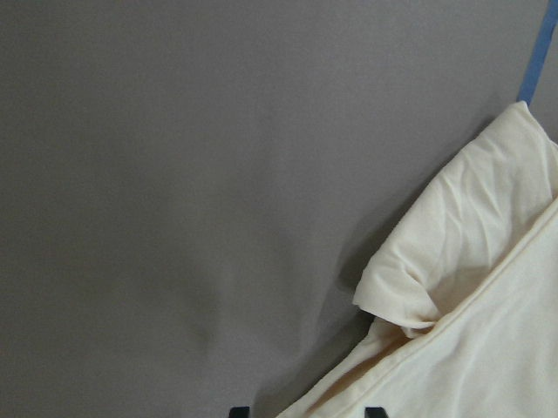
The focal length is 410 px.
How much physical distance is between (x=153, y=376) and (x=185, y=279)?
4.3cm

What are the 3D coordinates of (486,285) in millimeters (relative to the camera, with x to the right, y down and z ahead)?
(109, 39, 215)

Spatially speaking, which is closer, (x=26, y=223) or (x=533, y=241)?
(x=26, y=223)

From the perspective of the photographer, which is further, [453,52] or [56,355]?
[453,52]

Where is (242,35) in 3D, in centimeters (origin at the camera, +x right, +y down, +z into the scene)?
(-1.6, -7.6, 17.5)

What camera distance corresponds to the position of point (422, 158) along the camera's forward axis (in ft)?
0.66

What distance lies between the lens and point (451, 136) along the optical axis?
0.677ft

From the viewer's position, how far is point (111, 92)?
0.532ft

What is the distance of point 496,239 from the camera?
21.7 cm

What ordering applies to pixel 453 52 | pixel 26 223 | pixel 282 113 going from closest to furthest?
pixel 26 223 → pixel 282 113 → pixel 453 52

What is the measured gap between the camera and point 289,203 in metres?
0.19

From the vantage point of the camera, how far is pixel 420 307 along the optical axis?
0.20 meters

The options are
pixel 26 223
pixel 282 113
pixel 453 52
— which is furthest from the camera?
pixel 453 52

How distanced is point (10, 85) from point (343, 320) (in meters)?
0.17

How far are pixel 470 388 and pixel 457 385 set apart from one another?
12mm

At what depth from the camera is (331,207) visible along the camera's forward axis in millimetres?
194

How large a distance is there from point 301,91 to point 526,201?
0.14 meters

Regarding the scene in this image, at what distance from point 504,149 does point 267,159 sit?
0.13m

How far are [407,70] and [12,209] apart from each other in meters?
0.18

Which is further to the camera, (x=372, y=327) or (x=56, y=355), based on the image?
(x=372, y=327)

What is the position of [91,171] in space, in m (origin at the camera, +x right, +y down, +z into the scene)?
(-0.075, -0.016, 0.162)

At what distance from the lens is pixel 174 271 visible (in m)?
0.17

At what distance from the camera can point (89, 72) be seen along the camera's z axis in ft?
0.52
